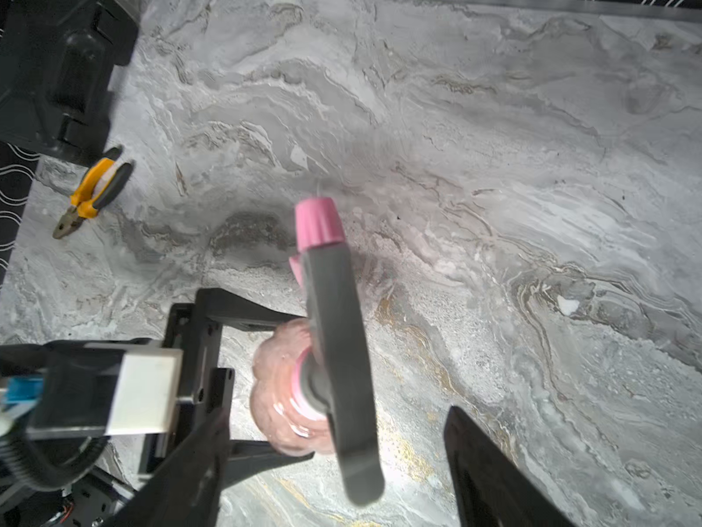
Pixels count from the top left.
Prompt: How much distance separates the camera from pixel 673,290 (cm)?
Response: Approx. 31.6 cm.

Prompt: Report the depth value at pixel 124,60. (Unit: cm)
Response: Approx. 45.3 cm.

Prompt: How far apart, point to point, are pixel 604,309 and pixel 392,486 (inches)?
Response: Approx. 11.7 in.

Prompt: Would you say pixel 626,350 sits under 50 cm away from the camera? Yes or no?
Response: Yes.

